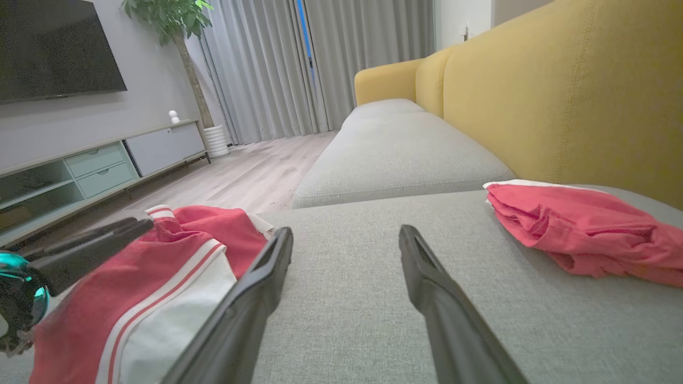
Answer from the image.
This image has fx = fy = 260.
From the camera, how far is the point at [582, 55] (m)? Round it. Format: JSON
=> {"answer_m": 0.4}
From where the camera is, is the point at [120, 17] the more distant one compared to the point at [296, 41]? Format: JSON
=> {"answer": false}
how far is it the point at [582, 55] to the point at [178, 144]
I need it in m. Round it. Format: JSON
=> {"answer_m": 2.9}
Camera distance of the point at [149, 57] (m)? Round it. Format: JSON
=> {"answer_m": 2.7}
